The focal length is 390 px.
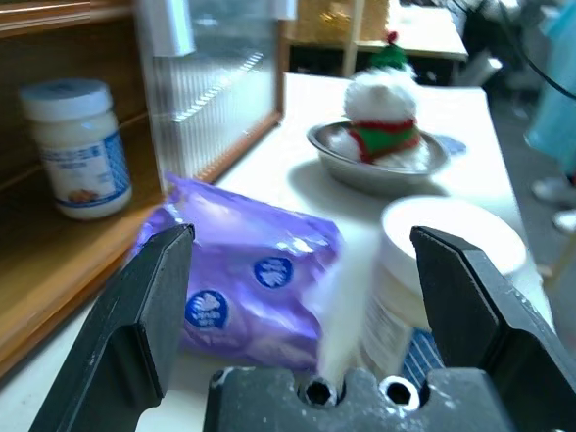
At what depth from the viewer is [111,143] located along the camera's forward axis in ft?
1.027

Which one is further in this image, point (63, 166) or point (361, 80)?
point (361, 80)

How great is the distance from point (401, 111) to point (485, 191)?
0.146m

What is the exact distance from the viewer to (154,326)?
75 mm

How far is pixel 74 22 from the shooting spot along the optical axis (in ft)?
0.793

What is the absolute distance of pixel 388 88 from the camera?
0.391 metres

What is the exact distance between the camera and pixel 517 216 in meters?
0.397

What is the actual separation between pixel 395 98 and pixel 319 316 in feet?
0.877

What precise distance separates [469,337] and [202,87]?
371 millimetres

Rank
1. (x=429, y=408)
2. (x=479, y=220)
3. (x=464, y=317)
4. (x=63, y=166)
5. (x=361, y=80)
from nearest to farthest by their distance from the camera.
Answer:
(x=429, y=408)
(x=464, y=317)
(x=479, y=220)
(x=63, y=166)
(x=361, y=80)

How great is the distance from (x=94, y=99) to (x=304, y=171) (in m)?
0.248

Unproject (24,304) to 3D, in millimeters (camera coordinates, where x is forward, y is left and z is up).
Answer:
(242, 170, -57)

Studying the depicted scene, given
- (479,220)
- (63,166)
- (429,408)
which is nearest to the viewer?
(429,408)

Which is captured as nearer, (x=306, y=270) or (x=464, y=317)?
(x=464, y=317)

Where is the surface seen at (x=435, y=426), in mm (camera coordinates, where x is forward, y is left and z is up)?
(56, -22, -31)

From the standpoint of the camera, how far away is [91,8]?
0.249 metres

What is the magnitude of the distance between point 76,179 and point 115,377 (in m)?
0.278

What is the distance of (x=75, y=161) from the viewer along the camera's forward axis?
0.964 ft

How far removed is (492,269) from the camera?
8.3 centimetres

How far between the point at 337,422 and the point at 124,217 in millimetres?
311

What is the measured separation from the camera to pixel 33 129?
28.2 cm

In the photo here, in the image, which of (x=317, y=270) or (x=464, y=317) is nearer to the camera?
(x=464, y=317)

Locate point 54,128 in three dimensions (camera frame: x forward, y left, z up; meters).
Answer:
(0.274, 0.170, 0.064)
